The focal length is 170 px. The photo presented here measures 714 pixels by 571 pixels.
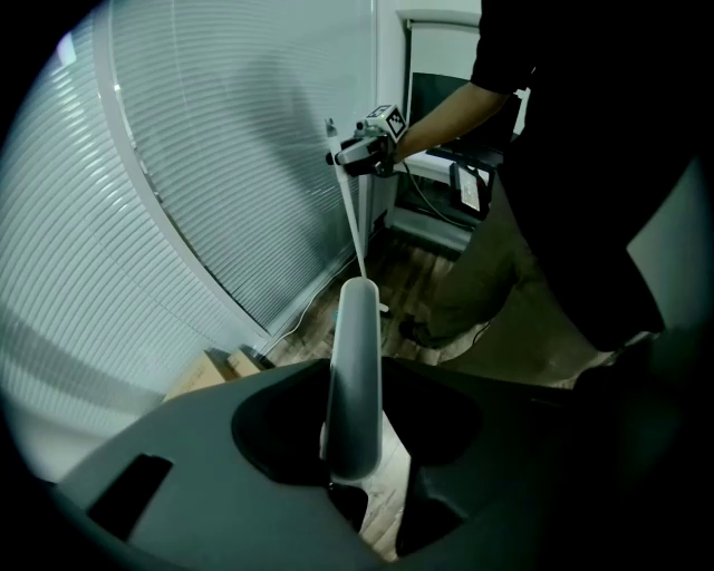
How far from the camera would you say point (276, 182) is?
20.18 inches

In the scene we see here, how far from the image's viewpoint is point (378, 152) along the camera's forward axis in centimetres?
31.8

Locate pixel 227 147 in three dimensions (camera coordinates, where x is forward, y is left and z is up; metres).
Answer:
(0.319, 0.355, 0.374)

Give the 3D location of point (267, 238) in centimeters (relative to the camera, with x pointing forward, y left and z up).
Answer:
(58.6, 33.7, 17.1)

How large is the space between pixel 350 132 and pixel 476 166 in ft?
2.115

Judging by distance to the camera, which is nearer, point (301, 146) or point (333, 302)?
point (301, 146)

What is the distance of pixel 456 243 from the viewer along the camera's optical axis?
1.301 m

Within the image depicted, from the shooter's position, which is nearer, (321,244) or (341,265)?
(321,244)

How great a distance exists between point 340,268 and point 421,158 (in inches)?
31.13

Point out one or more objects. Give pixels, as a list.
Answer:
- grey handle (355, 368)

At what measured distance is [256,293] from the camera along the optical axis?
64.1cm

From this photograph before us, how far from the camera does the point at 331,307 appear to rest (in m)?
0.962

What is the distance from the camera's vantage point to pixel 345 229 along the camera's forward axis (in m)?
1.041

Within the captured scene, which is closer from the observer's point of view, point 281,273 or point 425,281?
point 281,273

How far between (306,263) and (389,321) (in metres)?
0.558

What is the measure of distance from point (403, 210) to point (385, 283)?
91.5cm

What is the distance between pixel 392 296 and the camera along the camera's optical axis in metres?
1.032

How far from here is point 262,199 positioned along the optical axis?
19.70 inches
